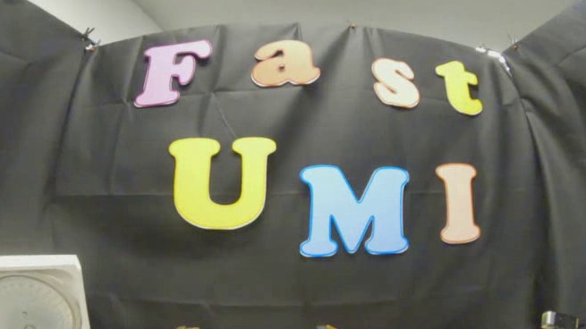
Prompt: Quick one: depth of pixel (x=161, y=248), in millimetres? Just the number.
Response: 814

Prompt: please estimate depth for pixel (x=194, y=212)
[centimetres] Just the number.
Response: 85.1

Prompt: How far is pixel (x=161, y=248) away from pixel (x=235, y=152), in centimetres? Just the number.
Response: 43.7

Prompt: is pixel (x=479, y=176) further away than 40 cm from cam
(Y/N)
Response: Y

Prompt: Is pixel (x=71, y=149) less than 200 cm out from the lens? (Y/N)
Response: Y

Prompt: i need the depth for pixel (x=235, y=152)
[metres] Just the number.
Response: 0.914

